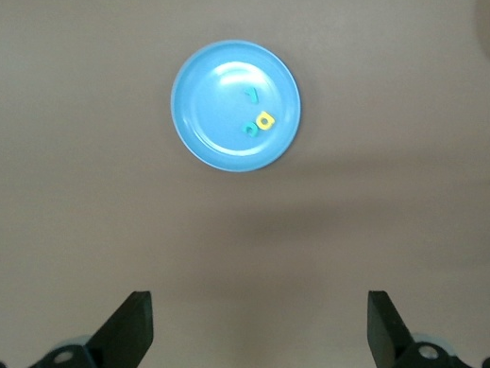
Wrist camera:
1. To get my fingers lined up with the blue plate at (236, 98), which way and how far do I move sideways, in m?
Left by 0.065 m
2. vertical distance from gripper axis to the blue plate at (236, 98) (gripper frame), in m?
Up by 0.122 m
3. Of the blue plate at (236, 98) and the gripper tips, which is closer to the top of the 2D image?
The blue plate at (236, 98)
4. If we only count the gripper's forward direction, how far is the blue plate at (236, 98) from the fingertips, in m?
0.420 m
